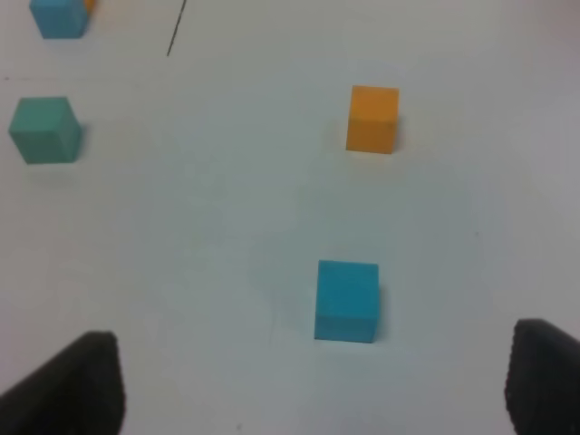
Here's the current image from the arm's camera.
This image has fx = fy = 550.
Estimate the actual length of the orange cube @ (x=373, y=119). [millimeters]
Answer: I make the orange cube @ (x=373, y=119) about 56 mm.
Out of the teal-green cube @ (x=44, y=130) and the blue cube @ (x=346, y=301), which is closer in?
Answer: The blue cube, it seems.
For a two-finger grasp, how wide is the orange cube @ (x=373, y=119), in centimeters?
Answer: 4.0 cm
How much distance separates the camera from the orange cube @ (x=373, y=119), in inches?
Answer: Close to 18.2 in.
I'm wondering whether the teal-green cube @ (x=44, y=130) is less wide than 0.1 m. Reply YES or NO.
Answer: YES
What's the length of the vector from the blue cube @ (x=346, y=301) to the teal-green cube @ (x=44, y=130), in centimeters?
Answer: 28.7 cm
